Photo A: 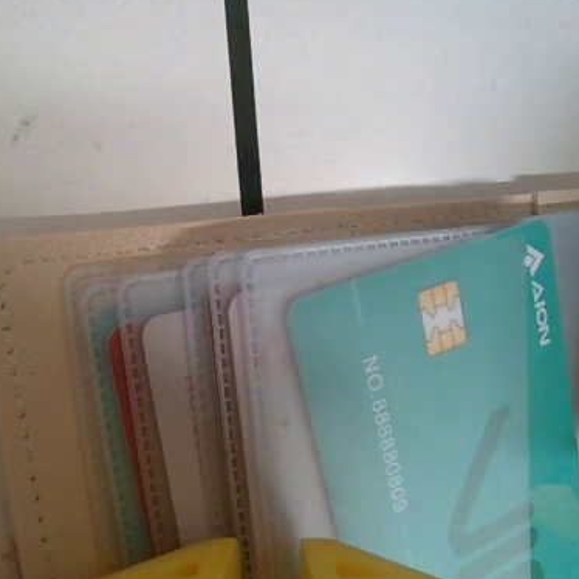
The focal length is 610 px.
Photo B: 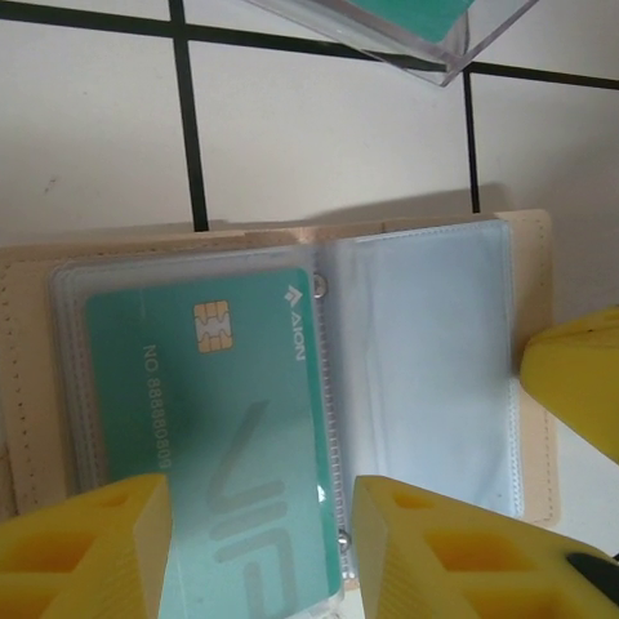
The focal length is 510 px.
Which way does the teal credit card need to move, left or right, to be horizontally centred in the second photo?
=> Right
